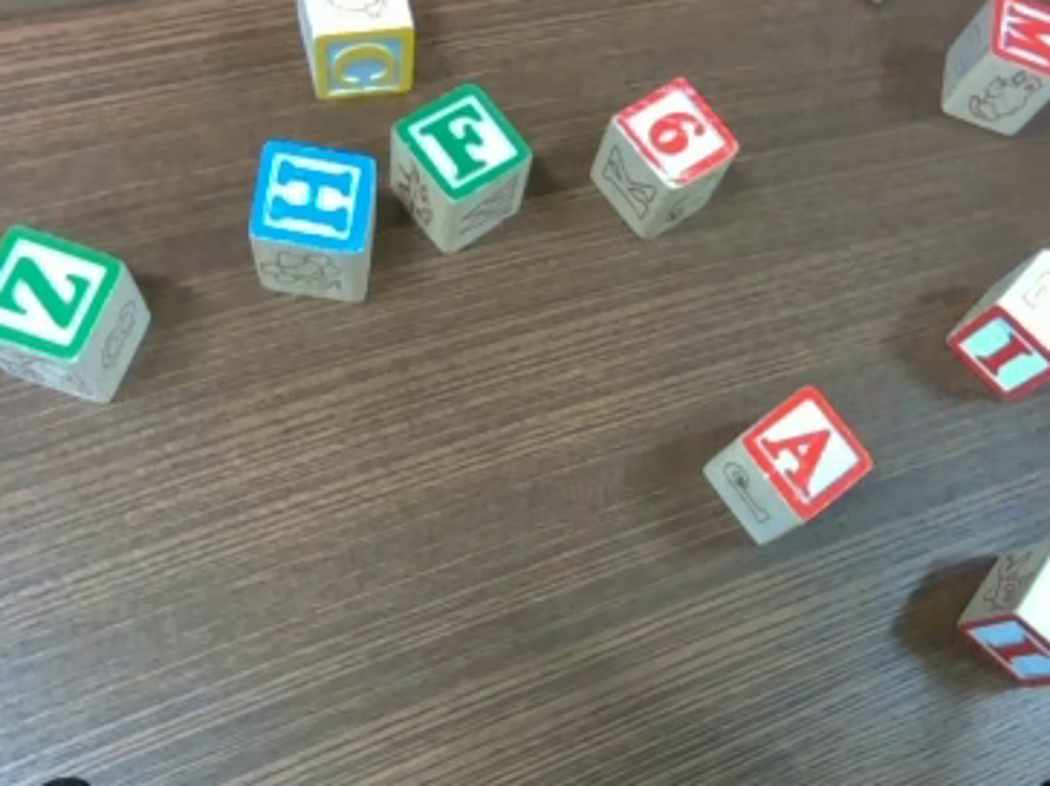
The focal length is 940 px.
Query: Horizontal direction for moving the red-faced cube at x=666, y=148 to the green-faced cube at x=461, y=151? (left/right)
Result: left
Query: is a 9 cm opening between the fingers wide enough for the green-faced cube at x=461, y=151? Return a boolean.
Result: true
